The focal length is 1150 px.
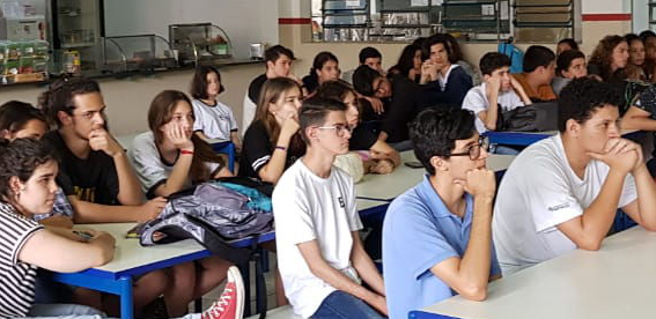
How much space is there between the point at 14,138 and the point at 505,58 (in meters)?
3.38

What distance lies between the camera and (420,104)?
6.53m

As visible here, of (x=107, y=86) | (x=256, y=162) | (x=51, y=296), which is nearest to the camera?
(x=51, y=296)

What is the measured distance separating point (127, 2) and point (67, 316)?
7.60 m

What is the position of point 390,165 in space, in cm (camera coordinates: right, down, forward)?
(27, 3, 486)

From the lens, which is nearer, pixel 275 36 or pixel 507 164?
pixel 507 164

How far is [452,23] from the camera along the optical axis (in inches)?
369

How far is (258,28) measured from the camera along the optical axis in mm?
10234

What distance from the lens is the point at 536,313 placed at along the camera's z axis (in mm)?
2487

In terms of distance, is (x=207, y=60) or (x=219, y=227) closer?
(x=219, y=227)

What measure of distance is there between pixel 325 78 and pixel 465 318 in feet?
16.0

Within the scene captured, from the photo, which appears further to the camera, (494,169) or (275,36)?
(275,36)

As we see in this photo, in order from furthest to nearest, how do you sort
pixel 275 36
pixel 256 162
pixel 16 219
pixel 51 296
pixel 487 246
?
pixel 275 36 → pixel 256 162 → pixel 51 296 → pixel 16 219 → pixel 487 246

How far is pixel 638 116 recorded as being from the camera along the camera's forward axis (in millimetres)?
5983

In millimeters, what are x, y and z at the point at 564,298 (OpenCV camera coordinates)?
(532, 314, 2592)

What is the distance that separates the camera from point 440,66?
294 inches

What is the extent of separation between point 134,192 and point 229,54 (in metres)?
5.78

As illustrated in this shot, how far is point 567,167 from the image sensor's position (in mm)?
3294

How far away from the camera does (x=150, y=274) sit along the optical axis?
396cm

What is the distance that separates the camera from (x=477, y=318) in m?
2.47

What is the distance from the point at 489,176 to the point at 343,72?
7126 millimetres

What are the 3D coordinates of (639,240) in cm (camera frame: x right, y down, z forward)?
(86, 23, 317)

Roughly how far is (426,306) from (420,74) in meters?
5.11
